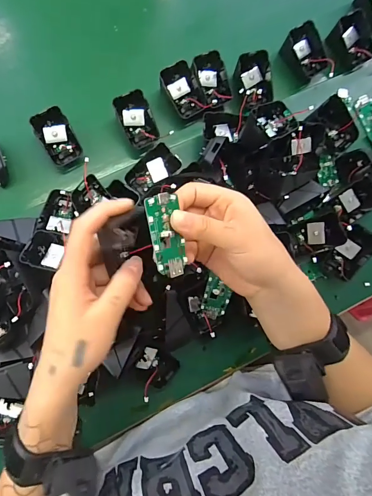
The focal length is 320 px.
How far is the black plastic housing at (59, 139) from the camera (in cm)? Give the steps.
Edge pixels: (42, 111), (72, 168)
Physical size ~ 8.3 cm
Apparent size = sqrt((72 - 42)**2 + (168 - 111)**2) = 64 px
Distance = focal length * physical size / apparent size = 320 * 8.3 / 64 = 41.5 cm
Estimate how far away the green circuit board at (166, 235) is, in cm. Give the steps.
Edge pixels: (159, 193), (174, 277)
Physical size ~ 6.6 cm
Apparent size = sqrt((174 - 159)**2 + (277 - 193)**2) = 85 px
Distance = focal length * physical size / apparent size = 320 * 6.6 / 85 = 24.8 cm
